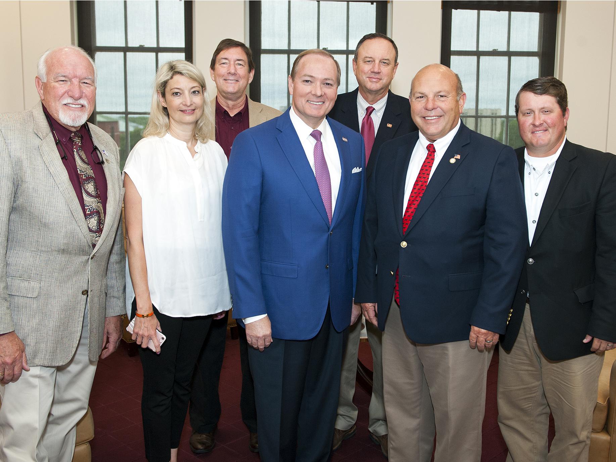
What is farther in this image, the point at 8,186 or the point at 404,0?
the point at 404,0

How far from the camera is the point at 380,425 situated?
3070mm

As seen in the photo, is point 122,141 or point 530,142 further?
point 122,141

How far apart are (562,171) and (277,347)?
4.78ft

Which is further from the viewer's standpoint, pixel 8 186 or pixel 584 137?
pixel 584 137

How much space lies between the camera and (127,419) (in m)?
3.45

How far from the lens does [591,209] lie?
86.5 inches

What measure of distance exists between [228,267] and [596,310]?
157 cm

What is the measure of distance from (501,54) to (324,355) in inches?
190

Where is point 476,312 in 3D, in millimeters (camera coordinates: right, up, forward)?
(700, -337, 2162)

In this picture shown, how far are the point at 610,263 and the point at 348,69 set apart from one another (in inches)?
165

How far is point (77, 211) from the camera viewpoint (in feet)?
6.87

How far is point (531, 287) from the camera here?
2.26 meters

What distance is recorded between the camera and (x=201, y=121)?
2.52 metres

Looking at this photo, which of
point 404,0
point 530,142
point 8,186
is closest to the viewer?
point 8,186

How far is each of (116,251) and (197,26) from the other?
12.3ft

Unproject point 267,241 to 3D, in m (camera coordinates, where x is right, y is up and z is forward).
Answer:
(-0.17, -0.04, 2.23)

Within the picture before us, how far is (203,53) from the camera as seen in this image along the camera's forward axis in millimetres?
5473

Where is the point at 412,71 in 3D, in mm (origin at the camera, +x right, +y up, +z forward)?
(1110, 1690, 5516)

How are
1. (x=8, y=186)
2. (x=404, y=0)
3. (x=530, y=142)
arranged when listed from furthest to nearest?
(x=404, y=0) → (x=530, y=142) → (x=8, y=186)

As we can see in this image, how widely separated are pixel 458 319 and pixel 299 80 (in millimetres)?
1243

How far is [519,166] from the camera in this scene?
2395 millimetres

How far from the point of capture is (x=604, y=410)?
2475 mm
